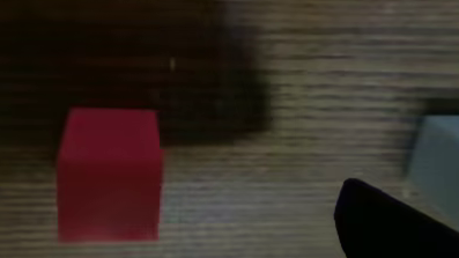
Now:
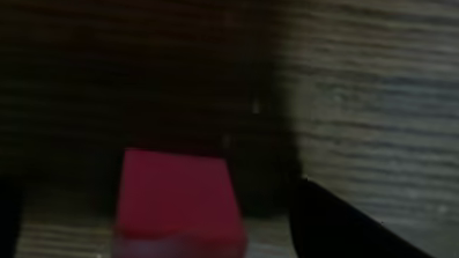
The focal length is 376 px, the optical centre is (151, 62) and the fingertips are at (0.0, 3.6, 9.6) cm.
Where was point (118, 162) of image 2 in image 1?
[63, 119]
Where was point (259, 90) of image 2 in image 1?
[179, 50]
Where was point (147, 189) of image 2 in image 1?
[86, 132]
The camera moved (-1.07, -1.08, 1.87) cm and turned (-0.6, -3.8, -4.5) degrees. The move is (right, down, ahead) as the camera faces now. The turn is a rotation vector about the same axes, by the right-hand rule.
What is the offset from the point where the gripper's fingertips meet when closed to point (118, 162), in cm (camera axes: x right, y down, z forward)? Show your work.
In image 1: (63, 119)
Lens distortion: small
Corrected for the turn = (63, 119) rotated by (0.6, 3.8, 4.5) degrees = (85, 108)
Parallax in y = 108 − 162 = -54 px
Pixels from centre = 108 − 62 = 46 px
Depth = (focal length × move down − pixels from centre × move ahead) / parallax = (376 × (-1.08) − 46 × 1.87) / (-54) = (-406.08 − 86.02) / (-54) = -492.1 / (-54) = 9.1 cm
Right of the camera = (x − centre x) × depth / focal length = (118 − 151) × 9.1 / 376 = -0.8 cm
Down from the camera = (y − centre y) × depth / focal length = (162 − 62) × 9.1 / 376 = 2.4 cm
From the fingertips = (right, down, depth) − fingertips = (-0.8, 2.4, 9.1) − (0.0, 3.6, 9.6) = (-0.8, -1.2, -0.5) cm
Between the fingers? maybe
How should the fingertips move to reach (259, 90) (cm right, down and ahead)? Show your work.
In image 1: (179, 50)
Lens distortion: small
Corrected for the turn = (179, 50) rotated by (0.6, 3.8, 4.5) degrees = (205, 49)
Parallax in x = 205 − 259 = -54 px
Pixels from centre = 205 − 151 = 54 px
Depth = (focal length × move right − pixels from centre × move ahead) / parallax = (376 × (-1.07) − 54 × 1.87) / (-54) = (-402.32 − 100.98) / (-54) = -503.3 / (-54) = 9.3 cm
Right of the camera = (x − centre x) × depth / focal length = (259 − 151) × 9.3 / 376 = 2.7 cm
Down from the camera = (y − centre y) × depth / focal length = (90 − 62) × 9.3 / 376 = 0.7 cm
From the fingertips = (right, down, depth) − fingertips = (2.7, 0.7, 9.3) − (0.0, 3.6, 9.6) = (2.7, -2.9, -0.3) cm
Between the fingers? no
